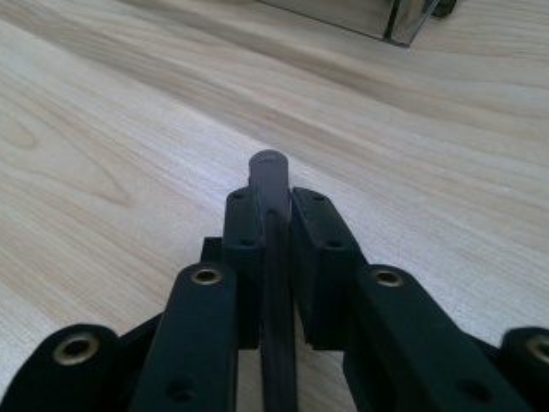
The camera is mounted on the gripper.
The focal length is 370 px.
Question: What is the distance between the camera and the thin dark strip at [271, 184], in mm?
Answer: Approximately 104 mm.

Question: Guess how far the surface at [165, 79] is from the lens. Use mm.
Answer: About 153 mm.

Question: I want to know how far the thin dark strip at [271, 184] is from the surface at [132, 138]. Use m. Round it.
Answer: Somewhere around 0.07 m.

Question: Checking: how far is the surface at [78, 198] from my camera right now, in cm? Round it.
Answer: Depth: 12 cm.

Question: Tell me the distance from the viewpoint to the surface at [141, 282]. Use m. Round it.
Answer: About 0.11 m from the camera.

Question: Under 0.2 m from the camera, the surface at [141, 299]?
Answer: Yes

